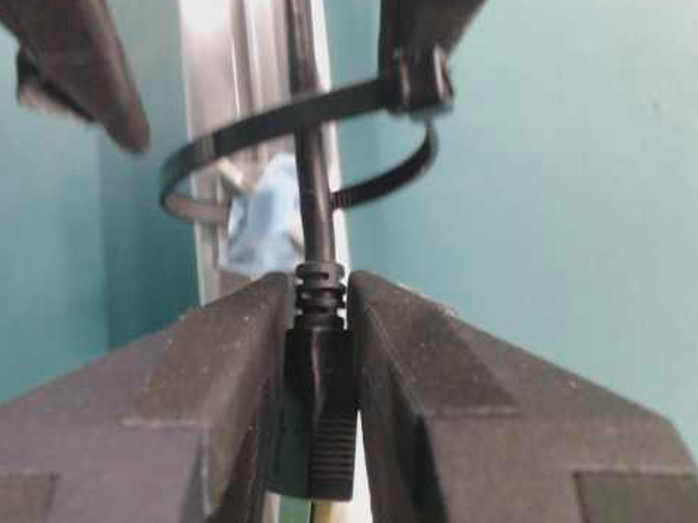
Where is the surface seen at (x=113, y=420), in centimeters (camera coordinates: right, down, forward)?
(-2.0, 1.4, 8.0)

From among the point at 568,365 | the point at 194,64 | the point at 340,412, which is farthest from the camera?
the point at 568,365

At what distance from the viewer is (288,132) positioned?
0.412 ft

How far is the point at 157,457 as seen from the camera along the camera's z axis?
0.07 meters

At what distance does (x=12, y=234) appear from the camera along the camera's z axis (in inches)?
8.20

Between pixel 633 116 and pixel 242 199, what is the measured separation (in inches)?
4.10

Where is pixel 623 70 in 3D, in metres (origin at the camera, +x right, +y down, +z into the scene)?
(0.066, -0.046, 0.231)

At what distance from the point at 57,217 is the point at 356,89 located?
0.11 m

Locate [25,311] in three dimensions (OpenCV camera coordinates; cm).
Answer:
(-7.2, 1.1, 20.6)

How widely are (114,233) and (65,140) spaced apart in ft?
0.08

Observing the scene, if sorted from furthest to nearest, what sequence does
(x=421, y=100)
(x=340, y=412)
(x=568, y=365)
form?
(x=568, y=365), (x=340, y=412), (x=421, y=100)

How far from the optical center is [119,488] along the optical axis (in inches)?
2.77

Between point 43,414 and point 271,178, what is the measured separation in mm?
104

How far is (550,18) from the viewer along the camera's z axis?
231 mm

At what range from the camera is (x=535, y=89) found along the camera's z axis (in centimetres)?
22.8

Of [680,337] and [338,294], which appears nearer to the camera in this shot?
[338,294]

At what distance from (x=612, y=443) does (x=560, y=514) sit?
1.0cm

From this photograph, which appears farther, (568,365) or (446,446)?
(568,365)

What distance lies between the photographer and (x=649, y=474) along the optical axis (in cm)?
7.4

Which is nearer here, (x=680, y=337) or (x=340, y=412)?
(x=340, y=412)

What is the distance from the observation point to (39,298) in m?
0.21

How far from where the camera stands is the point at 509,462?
7.4 centimetres
